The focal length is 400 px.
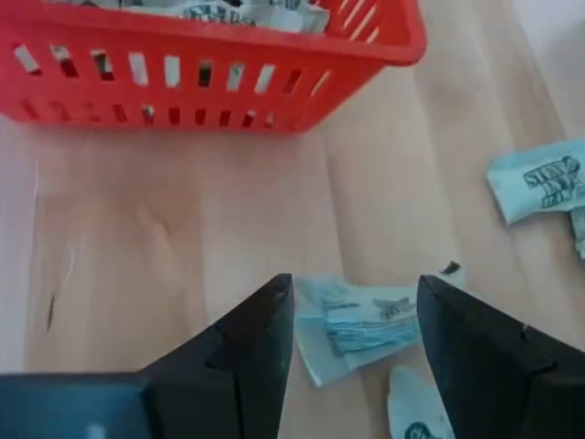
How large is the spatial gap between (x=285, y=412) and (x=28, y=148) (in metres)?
0.103

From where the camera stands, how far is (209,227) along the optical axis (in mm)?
121

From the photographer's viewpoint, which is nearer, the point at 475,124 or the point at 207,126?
the point at 207,126

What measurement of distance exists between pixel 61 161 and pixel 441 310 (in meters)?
0.110

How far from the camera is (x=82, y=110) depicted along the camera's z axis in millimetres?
110

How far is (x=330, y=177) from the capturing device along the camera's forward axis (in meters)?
0.138

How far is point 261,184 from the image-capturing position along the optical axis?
0.130 m

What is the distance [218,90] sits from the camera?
0.102 m

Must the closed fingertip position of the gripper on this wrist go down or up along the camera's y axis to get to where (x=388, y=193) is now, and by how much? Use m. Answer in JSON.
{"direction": "up", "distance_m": 0.030}

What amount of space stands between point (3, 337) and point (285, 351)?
0.068 metres

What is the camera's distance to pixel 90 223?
11.3 cm

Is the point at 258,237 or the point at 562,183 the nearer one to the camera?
the point at 258,237

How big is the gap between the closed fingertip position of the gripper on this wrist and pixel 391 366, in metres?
0.030

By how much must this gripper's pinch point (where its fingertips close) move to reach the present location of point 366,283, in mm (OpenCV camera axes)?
(6, 1, 19)

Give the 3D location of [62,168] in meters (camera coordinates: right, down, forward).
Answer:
(-0.065, -0.014, 0.116)

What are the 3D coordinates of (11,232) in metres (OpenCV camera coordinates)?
(-0.073, 0.003, 0.107)

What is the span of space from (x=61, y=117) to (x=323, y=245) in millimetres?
84

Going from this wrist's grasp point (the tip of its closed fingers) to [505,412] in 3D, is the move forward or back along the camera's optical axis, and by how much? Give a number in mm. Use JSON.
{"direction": "back", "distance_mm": 46}

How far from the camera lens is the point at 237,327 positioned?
0.074 metres

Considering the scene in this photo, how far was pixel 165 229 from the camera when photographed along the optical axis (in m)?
0.117

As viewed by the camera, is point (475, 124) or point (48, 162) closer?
point (48, 162)

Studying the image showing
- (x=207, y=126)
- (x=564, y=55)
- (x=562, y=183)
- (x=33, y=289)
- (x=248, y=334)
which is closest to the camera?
(x=248, y=334)

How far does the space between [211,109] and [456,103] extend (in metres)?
0.110

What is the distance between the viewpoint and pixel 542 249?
5.95 inches

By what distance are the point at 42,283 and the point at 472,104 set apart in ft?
0.562

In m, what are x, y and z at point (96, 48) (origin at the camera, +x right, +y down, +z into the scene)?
(-0.039, -0.034, 0.082)

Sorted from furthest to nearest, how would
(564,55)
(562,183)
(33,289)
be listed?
1. (564,55)
2. (562,183)
3. (33,289)
